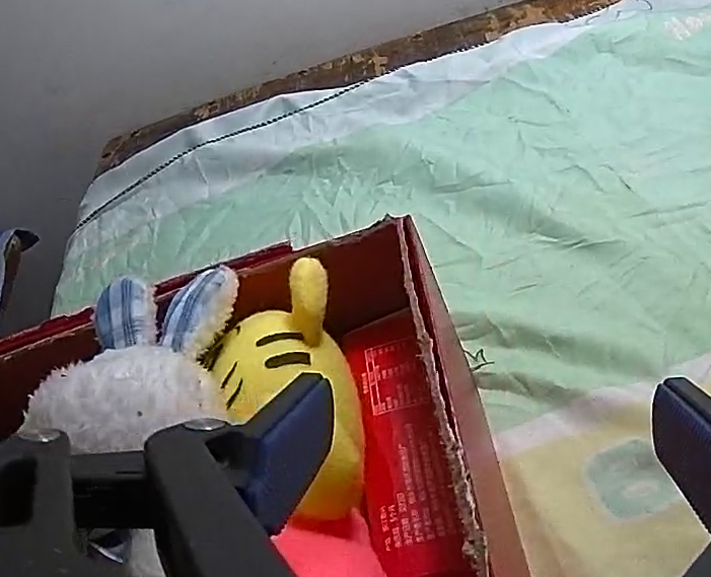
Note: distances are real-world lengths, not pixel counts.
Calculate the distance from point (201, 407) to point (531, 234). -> 27.7 cm
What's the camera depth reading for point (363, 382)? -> 33.0 cm
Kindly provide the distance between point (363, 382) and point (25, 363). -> 17.4 cm
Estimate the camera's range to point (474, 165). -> 52.3 cm
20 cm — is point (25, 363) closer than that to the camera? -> No
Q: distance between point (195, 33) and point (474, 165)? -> 32.8 cm
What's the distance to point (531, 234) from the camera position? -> 46.9 cm
